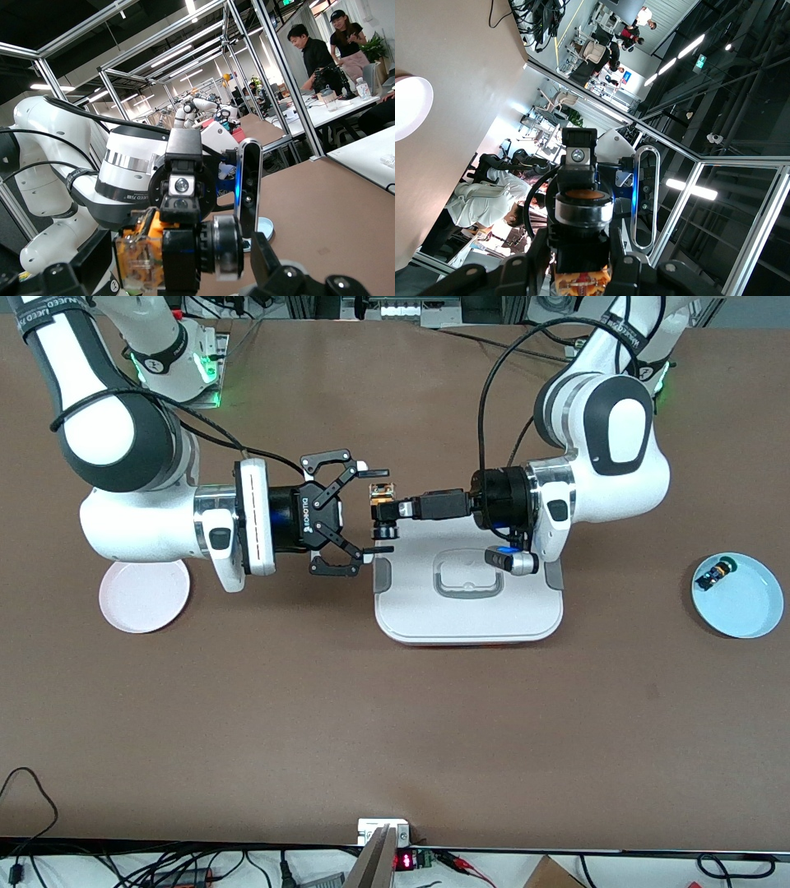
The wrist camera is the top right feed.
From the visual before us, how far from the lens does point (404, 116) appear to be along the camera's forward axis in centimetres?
57.6

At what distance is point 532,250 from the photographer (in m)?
0.129

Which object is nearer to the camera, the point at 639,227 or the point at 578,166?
the point at 578,166

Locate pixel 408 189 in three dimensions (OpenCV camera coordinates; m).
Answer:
(-0.615, 0.131, 0.783)

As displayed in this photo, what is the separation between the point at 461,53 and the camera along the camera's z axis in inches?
27.32

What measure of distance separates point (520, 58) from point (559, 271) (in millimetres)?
1173

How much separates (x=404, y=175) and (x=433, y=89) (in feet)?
0.951

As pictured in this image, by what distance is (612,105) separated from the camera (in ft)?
4.418

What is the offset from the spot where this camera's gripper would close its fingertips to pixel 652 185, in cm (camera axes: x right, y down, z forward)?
(7.2, -2.5, 9.4)

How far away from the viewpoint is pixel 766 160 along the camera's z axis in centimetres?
91.2

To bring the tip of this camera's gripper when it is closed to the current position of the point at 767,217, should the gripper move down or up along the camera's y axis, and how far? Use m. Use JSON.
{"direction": "down", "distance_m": 0.171}

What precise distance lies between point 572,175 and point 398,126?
631mm

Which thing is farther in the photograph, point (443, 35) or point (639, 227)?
point (443, 35)

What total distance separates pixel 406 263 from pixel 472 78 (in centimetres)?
89.9

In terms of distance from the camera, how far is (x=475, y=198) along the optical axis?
81.99 inches

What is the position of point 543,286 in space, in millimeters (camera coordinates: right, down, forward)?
(-33, 90, 156)

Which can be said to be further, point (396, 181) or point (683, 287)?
point (396, 181)

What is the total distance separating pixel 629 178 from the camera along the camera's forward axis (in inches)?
10.06

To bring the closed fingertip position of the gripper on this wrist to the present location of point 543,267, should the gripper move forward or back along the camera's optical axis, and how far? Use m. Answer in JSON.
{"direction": "back", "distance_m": 0.025}

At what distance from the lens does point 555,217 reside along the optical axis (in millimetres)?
157

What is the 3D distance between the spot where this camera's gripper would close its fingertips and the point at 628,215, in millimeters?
97

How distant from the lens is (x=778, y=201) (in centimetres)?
82.3

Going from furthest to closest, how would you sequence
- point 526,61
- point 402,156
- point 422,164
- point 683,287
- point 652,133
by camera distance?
1. point 652,133
2. point 526,61
3. point 422,164
4. point 402,156
5. point 683,287

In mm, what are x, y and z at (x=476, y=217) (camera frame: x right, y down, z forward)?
(-1024, 581, 2068)

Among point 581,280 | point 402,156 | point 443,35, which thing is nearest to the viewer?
point 581,280

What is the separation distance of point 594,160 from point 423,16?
23.21 inches

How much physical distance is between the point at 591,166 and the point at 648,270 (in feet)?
0.237
